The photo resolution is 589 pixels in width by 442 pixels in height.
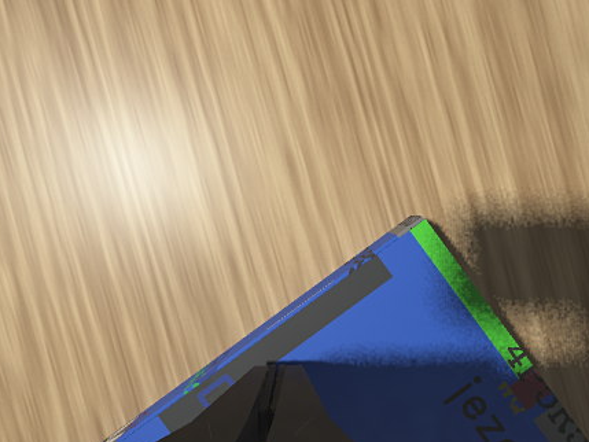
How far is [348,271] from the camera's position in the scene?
3.86 inches

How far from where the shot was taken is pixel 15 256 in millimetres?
118

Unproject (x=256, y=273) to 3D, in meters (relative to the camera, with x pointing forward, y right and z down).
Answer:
(0.113, -0.011, 0.016)

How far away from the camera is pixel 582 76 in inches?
4.07

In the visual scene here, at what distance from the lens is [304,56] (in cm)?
11.0

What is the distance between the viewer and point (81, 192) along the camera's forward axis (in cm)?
11.6

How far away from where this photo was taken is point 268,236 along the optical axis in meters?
0.112

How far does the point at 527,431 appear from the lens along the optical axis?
95 mm

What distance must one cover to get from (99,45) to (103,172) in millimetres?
39

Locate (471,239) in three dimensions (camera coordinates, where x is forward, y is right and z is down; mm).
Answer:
(107, 55, 6)

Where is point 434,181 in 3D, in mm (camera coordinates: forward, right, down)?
(108, 43, -12)

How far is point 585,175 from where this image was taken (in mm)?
104

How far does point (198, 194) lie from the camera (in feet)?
0.373
